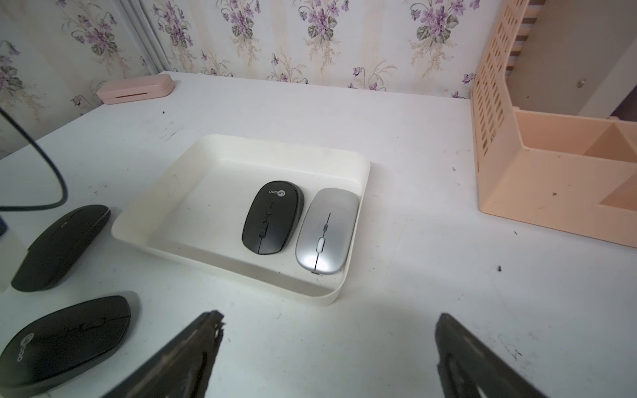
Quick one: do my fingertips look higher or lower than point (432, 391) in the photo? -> higher
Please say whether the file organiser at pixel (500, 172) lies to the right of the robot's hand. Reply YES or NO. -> YES
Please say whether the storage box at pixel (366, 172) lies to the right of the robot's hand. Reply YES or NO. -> YES
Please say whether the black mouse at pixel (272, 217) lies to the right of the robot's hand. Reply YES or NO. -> NO
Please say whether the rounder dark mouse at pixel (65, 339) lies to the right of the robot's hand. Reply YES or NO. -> NO
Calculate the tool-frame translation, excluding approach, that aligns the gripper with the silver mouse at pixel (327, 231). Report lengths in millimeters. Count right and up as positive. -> [6, -53]
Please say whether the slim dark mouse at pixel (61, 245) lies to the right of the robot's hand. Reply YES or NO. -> NO
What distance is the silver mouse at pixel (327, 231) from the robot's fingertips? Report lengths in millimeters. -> 153
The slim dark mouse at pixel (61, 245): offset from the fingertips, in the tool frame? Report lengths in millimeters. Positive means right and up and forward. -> [-309, -78, 149]
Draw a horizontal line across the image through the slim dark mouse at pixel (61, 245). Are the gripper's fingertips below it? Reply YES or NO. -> YES
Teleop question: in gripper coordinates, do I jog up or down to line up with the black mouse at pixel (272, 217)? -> down
